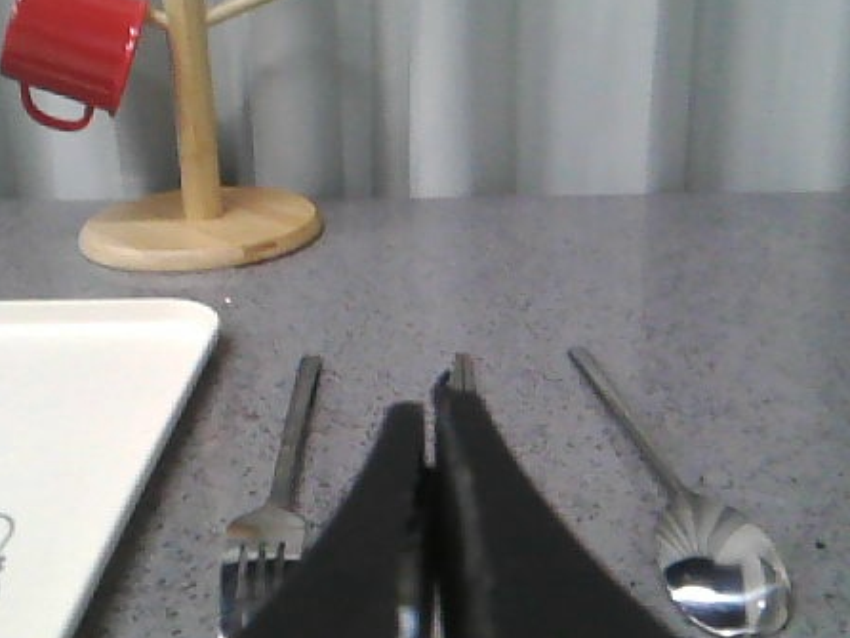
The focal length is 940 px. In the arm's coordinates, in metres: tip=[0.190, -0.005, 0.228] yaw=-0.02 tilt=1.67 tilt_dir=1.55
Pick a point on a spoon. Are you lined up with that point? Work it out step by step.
Spoon: pixel (694, 520)
Going straight down, the gripper lands: below the image
Gap right in the image ~ 0.075 m
Gap up in the image ~ 0.156 m
Image right, in the arm's axes = (cos(yaw), sin(yaw)) = (cos(-0.02), sin(-0.02)) = (1.000, -0.020)
Image up, in the arm's axes = (-sin(yaw), cos(yaw)) = (0.020, 1.000)
Move = gap right * image right + gap up * image up = 0.075 * (1.000, -0.020) + 0.156 * (0.020, 1.000) = (0.078, 0.154) m
New position = tip + move = (0.190, -0.005) + (0.078, 0.154) = (0.268, 0.149) m
Distance to move = sqrt(0.078**2 + 0.154**2) = 0.173 m
Lined up (within 0.02 m)? 0.173 >= 0.02, so no
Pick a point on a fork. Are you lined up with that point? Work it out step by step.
Fork: pixel (273, 509)
Going straight down, the gripper lands: below the image
Gap right in the image ~ -0.055 m
Gap up in the image ~ 0.153 m
Image right, in the arm's axes = (cos(yaw), sin(yaw)) = (cos(-0.02), sin(-0.02)) = (1.000, -0.020)
Image up, in the arm's axes = (-sin(yaw), cos(yaw)) = (0.020, 1.000)
Move = gap right * image right + gap up * image up = -0.055 * (1.000, -0.020) + 0.153 * (0.020, 1.000) = (-0.052, 0.154) m
New position = tip + move = (0.190, -0.005) + (-0.052, 0.154) = (0.138, 0.149) m
Distance to move = sqrt((-0.052)**2 + 0.154**2) = 0.163 m
Lined up (within 0.02 m)? 0.163 >= 0.02, so no
